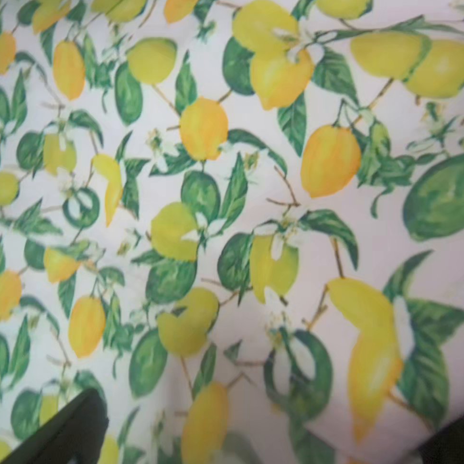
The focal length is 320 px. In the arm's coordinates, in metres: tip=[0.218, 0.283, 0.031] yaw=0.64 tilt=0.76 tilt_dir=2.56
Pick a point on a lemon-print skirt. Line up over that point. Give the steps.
Lemon-print skirt: pixel (279, 188)
Going straight down, the gripper lands at: (263, 407)
Offset right in the picture ≈ 0.005 m
Offset up in the picture ≈ 0.066 m
Picture right, in the arm's axes = (cos(yaw), sin(yaw)) = (cos(0.64), sin(0.64)) = (0.802, 0.597)
Picture up, in the arm's axes = (-sin(yaw), cos(yaw)) = (-0.597, 0.802)
Move = offset right × picture right + offset up × picture up = 0.005 × (0.802, 0.597) + 0.066 × (-0.597, 0.802) = (-0.035, 0.056) m
New position = tip + move = (0.218, 0.283) + (-0.035, 0.056) = (0.183, 0.339) m
Length of the move = √((-0.035)² + 0.056²) = 0.066 m
Lined up before the move (within 0.02 m)? 0.066 ≥ 0.02, so no
